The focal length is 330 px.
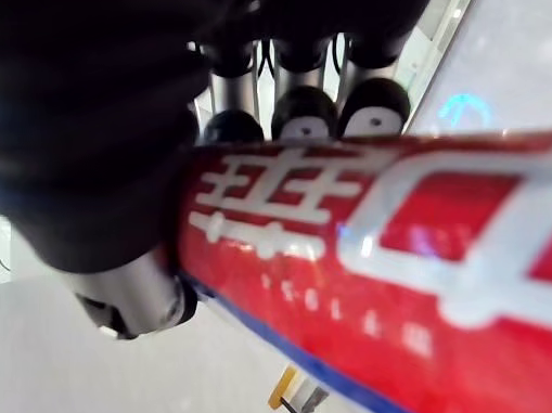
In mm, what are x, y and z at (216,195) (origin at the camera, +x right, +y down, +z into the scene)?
(-14, -2, 75)

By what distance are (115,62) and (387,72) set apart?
94mm

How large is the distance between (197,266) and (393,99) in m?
0.087

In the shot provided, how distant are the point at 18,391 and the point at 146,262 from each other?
27.34 inches

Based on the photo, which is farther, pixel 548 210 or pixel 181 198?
pixel 181 198

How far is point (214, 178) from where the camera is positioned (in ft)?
0.255

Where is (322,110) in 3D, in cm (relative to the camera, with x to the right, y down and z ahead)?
(1.7, -3.5, 12.3)

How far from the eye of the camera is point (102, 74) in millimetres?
50

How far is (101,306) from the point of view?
0.080 metres

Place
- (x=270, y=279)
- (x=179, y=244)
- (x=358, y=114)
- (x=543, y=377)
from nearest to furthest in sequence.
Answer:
(x=543, y=377)
(x=270, y=279)
(x=179, y=244)
(x=358, y=114)

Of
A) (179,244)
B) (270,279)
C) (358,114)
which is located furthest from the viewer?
(358,114)

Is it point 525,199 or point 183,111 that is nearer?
point 525,199

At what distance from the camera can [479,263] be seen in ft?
0.145

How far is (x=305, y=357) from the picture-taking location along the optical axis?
0.196 feet

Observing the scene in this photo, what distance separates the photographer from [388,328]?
0.048 meters

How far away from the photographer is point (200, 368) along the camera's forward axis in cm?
59.7

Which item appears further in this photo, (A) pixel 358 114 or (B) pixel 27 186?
(A) pixel 358 114

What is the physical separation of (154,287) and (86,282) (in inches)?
0.63

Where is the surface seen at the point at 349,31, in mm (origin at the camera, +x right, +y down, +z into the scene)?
(18, -43, 84)

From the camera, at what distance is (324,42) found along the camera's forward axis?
0.115m

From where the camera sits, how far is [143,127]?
2.37 inches

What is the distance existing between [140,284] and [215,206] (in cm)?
2.8
